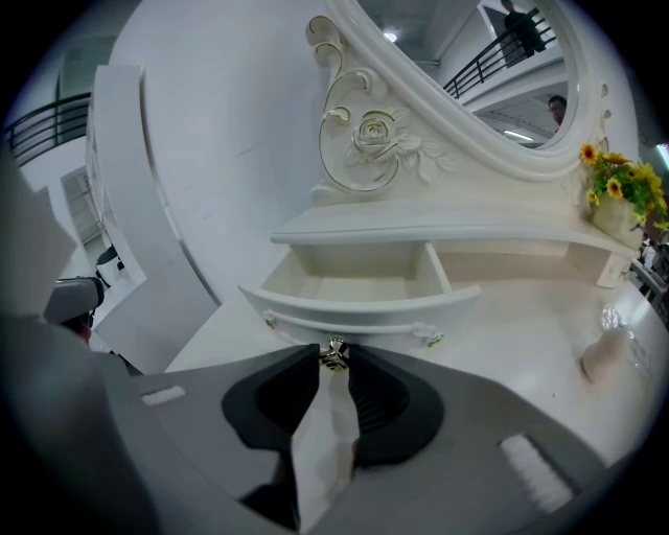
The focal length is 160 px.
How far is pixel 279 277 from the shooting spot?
15.2 cm

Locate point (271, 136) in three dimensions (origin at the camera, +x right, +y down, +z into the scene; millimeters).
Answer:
(-142, -292, 278)

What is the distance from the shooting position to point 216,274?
678 millimetres

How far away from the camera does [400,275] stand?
17.3 centimetres

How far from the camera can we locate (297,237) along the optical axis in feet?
0.508

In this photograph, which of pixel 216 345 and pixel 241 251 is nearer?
pixel 216 345

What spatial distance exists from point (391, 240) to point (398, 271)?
56mm

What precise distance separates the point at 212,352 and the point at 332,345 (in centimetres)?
16.2

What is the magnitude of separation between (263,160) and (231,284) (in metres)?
0.588

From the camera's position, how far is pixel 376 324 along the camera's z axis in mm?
100

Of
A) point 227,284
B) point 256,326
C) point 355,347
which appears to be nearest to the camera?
point 355,347

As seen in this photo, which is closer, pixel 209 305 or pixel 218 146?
pixel 218 146

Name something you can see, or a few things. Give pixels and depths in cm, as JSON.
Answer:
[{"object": "shelf", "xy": [438, 226], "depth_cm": 11.7}]

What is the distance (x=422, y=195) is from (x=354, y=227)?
156 mm

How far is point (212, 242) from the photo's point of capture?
0.553m

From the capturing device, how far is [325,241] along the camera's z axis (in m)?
0.143

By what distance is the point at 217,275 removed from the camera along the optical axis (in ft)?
2.220

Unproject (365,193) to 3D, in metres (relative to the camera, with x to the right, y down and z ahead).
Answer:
(0.047, -0.114, 0.229)
